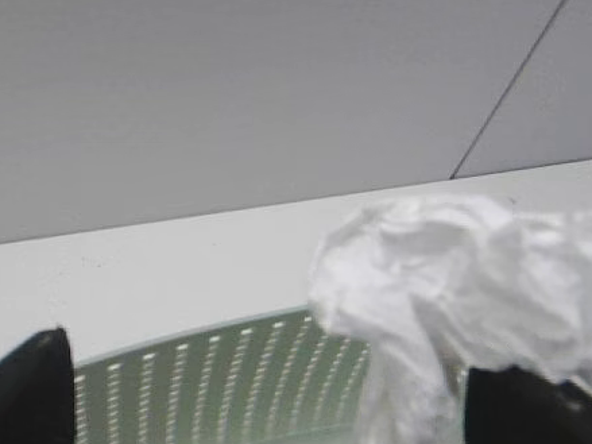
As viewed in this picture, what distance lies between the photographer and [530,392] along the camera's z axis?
0.325ft

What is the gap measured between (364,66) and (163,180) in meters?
0.13

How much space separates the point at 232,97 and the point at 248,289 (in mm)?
101

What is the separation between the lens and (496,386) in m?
0.11

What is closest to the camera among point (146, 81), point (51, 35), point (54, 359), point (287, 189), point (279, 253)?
point (54, 359)

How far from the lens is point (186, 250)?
0.36m

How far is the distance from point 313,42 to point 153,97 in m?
0.09

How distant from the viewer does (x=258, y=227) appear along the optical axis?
387 mm

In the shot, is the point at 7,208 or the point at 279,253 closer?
the point at 7,208

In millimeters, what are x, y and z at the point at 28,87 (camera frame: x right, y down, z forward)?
(-122, -61, 295)

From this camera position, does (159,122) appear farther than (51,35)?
Yes

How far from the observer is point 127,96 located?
0.32 meters

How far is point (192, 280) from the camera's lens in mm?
343

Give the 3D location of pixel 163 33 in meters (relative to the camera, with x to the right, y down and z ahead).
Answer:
(-0.061, -0.087, 0.299)

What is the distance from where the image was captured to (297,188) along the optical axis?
42.5cm

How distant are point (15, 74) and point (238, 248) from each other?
0.481 ft

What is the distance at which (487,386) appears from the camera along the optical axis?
4.37 inches

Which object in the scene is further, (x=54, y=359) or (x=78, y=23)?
(x=78, y=23)

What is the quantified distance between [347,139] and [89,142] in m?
0.16

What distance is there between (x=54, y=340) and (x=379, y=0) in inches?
10.60

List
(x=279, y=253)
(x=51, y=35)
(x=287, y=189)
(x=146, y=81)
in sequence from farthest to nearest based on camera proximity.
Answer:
(x=287, y=189), (x=279, y=253), (x=146, y=81), (x=51, y=35)

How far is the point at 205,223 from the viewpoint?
377 mm

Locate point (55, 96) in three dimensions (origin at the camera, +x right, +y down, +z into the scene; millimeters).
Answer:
(-113, -59, 304)
